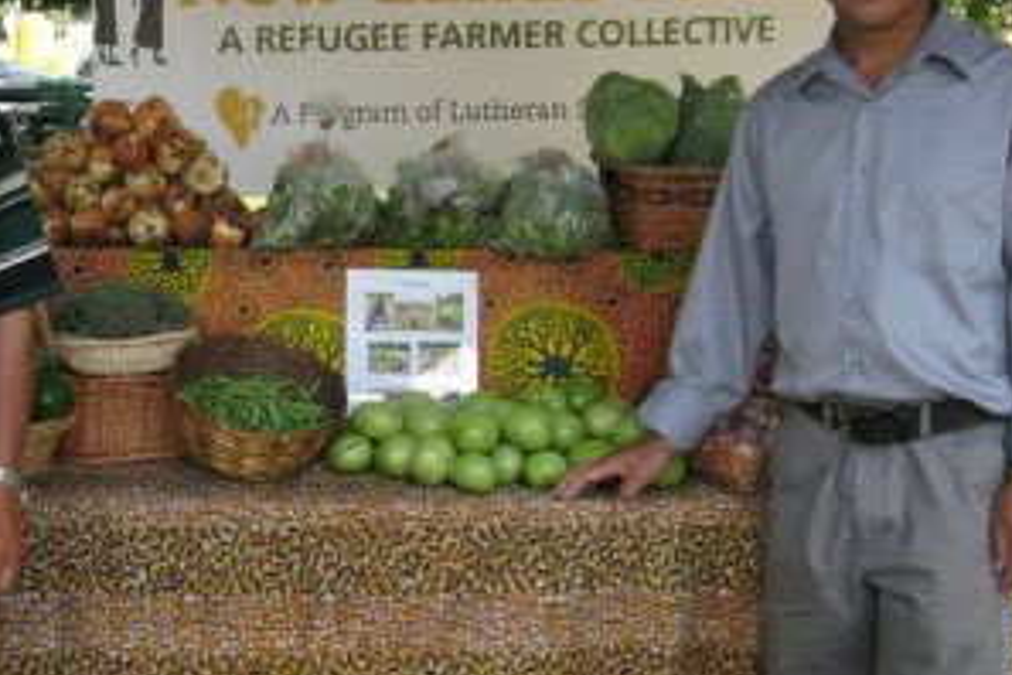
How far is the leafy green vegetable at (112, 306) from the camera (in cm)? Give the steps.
Edge pixels: (49, 314), (189, 305)
Actual span ≈ 30.1 cm
Span in the image = √((189 − 49)² + (314 − 305)²) = 140 px
Focal length ≈ 1760 px
Depth = focal length × actual span ÷ span in the image = 1760 × 30.1 ÷ 140 = 378.4 cm
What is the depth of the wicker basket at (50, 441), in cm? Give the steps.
Edge pixels: (58, 415), (31, 477)
Actual span ≈ 13.4 cm
Span in the image = √((58 − 31)² + (477 − 415)²) = 68 px
Depth = focal length × actual span ÷ span in the image = 1760 × 13.4 ÷ 68 = 346.8 cm
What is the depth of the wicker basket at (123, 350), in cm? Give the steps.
Edge pixels: (53, 346), (192, 340)
Actual span ≈ 29.1 cm
Span in the image = √((192 − 53)² + (346 − 340)²) = 139 px
Depth = focal length × actual span ÷ span in the image = 1760 × 29.1 ÷ 139 = 368.5 cm
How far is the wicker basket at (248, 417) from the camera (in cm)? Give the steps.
Edge pixels: (174, 408), (343, 408)
Actual span ≈ 34.8 cm
Span in the image = 343 − 174 = 169 px
Depth = focal length × actual span ÷ span in the image = 1760 × 34.8 ÷ 169 = 362.4 cm
